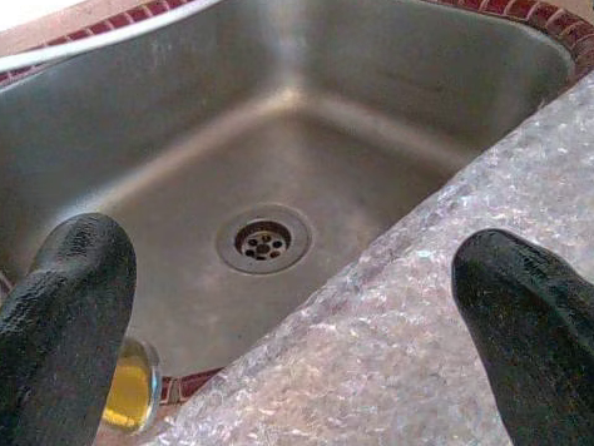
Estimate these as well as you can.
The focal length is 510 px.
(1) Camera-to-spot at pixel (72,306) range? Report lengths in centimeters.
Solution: 7.1 cm.
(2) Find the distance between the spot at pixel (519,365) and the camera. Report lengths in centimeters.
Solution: 8.2 cm.
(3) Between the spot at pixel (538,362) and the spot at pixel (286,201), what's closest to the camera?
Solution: The spot at pixel (538,362).
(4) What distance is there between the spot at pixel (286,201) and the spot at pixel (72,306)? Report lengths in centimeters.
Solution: 41.5 cm.
